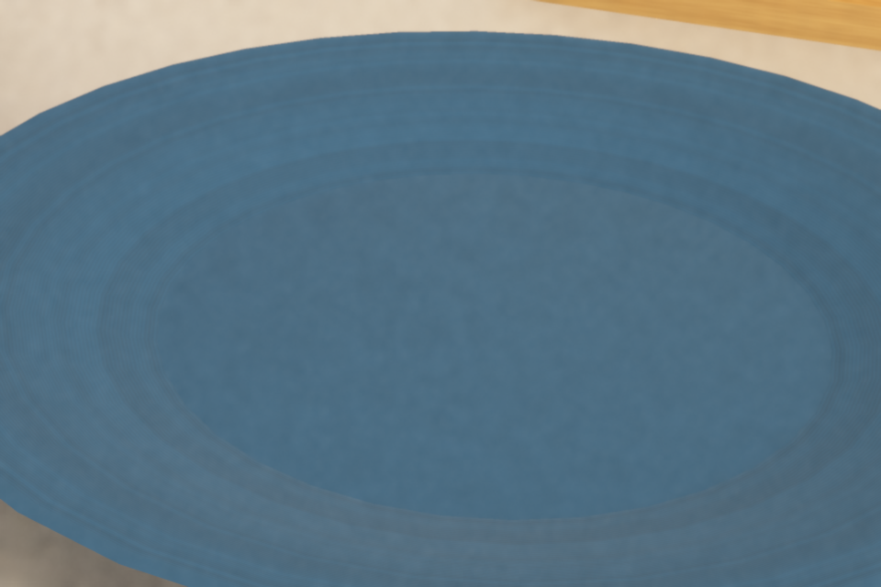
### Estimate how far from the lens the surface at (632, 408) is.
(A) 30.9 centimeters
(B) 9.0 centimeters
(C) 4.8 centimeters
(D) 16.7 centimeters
(A)

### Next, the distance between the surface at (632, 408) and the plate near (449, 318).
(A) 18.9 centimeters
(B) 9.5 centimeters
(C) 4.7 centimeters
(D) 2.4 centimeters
(C)

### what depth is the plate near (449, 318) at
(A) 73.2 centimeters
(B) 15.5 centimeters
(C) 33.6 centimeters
(C)

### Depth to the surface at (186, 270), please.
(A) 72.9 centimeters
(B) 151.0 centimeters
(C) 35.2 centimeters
(C)

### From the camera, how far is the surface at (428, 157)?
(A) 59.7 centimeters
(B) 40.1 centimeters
(B)

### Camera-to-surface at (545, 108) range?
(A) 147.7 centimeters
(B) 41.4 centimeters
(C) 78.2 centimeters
(B)

